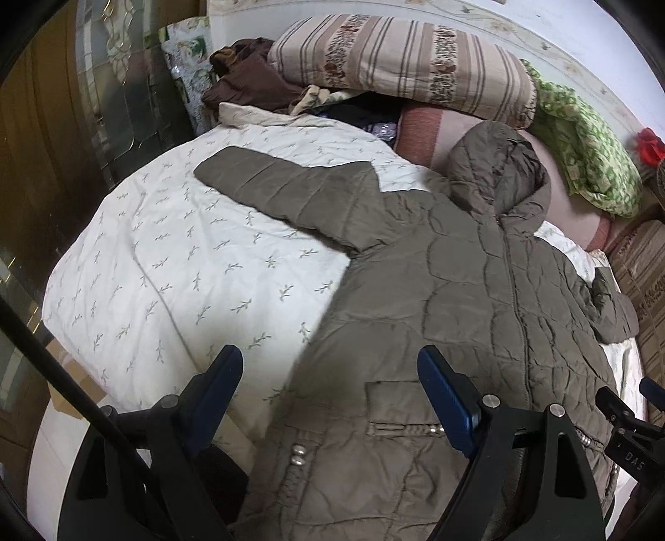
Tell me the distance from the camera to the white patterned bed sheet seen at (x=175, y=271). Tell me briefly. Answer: It's 29.4 centimeters away.
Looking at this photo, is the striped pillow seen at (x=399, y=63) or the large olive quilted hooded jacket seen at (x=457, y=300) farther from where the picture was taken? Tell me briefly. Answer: That's the striped pillow.
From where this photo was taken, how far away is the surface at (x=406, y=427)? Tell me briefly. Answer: Estimated at 19.0 centimeters.
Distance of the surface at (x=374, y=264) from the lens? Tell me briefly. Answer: Approximately 30.6 centimeters.
